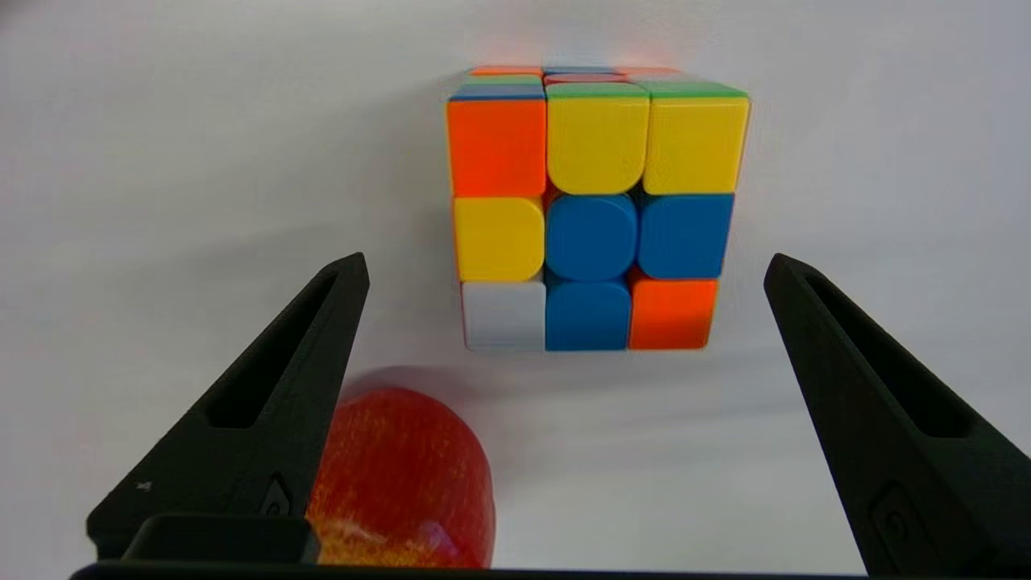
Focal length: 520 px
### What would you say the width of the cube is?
Roughly 2.4 cm.

